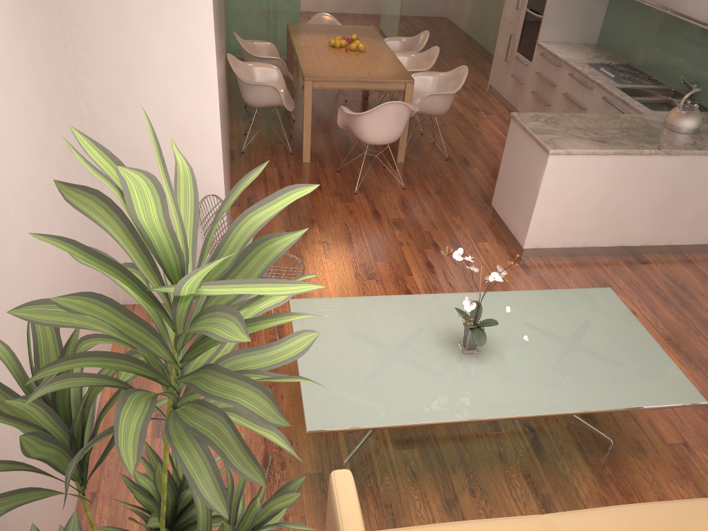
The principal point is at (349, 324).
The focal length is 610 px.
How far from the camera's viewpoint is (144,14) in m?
3.00

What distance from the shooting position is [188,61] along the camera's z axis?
316 centimetres

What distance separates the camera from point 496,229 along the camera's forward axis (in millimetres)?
5175

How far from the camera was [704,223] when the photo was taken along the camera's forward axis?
193 inches

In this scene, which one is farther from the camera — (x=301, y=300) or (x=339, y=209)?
(x=339, y=209)

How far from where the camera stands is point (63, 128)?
2.87m

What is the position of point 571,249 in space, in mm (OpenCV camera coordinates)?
(1773, -603, 4876)

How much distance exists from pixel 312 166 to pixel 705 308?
11.8 ft

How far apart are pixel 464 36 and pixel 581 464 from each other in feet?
31.1

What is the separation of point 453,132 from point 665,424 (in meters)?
4.45

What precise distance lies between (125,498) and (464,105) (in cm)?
653

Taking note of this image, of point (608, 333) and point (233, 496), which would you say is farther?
point (608, 333)

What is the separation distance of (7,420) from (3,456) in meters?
0.74

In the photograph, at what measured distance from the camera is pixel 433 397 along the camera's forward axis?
273 cm

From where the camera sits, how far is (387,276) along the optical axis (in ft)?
14.7

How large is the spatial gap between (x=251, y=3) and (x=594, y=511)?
7.96 m

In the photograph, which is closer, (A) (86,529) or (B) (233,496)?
(B) (233,496)

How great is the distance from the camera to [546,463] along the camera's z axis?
3196mm

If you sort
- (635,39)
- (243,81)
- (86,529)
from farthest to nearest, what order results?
(635,39)
(243,81)
(86,529)

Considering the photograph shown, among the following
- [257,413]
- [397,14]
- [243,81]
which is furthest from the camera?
[397,14]

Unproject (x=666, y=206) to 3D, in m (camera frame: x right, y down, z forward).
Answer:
(2.46, -0.92, 4.73)

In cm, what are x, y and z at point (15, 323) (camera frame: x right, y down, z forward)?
(-119, 0, 217)

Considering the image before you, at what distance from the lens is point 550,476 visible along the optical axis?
3.13m
